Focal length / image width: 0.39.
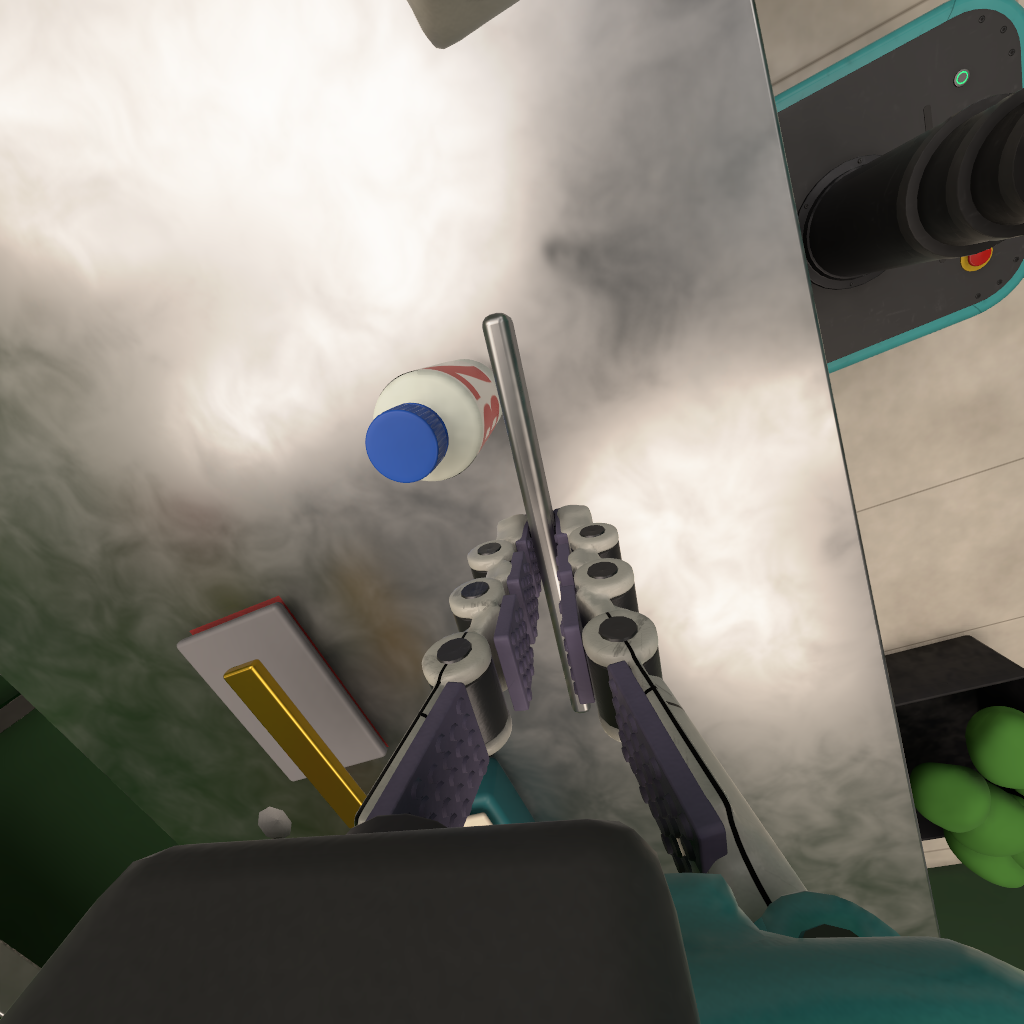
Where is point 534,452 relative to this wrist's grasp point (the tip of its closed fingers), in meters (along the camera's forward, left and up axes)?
(-0.012, 0.005, 0.035)

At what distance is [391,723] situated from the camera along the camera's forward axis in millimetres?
456

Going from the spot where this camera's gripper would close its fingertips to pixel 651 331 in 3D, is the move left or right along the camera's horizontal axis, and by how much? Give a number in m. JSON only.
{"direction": "right", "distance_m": 0.082}

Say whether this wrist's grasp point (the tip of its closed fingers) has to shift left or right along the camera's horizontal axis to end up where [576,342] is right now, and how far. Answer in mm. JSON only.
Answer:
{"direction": "right", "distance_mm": 32}

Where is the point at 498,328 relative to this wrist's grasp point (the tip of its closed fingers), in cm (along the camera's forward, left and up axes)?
(-2.6, 1.6, 6.8)

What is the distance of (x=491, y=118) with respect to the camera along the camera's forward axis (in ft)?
0.849

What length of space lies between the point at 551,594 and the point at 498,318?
0.091m

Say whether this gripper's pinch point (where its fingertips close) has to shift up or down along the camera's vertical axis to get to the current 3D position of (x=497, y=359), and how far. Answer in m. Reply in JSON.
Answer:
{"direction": "up", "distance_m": 0.060}

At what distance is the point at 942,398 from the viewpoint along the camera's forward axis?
41.72 inches

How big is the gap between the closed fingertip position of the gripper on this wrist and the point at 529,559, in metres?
0.009

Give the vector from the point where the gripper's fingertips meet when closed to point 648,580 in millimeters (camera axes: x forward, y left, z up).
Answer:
(217, -102, -41)

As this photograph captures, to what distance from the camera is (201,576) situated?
40.6cm

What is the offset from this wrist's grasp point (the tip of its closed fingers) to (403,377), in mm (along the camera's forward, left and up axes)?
(61, 64, 81)

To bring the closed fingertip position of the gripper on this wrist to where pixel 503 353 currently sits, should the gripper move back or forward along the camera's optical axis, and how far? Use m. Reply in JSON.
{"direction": "back", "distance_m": 0.023}

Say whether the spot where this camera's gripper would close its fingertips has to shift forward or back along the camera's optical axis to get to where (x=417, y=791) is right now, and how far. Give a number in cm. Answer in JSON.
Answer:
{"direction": "back", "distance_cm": 8.0}

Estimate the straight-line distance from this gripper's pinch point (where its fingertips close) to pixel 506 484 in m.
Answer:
0.201

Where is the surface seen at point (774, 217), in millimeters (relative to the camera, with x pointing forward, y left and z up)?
(264, -159, 178)

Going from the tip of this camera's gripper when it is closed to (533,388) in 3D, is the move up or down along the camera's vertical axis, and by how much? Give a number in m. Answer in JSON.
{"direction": "up", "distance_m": 0.105}
